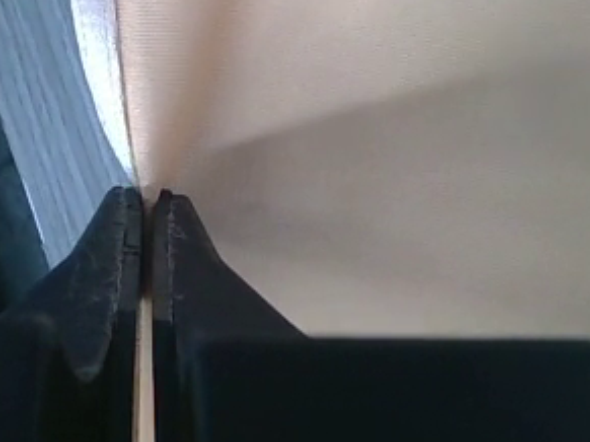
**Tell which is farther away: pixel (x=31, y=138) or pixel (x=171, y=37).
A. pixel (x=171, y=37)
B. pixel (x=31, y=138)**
B.

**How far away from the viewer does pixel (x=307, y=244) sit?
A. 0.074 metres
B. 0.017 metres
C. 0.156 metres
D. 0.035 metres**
C.

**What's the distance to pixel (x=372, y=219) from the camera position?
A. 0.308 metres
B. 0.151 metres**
B.

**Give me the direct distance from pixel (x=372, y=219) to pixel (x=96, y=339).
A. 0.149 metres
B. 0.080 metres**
B.

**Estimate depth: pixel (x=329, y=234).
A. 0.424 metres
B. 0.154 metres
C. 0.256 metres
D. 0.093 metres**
B.

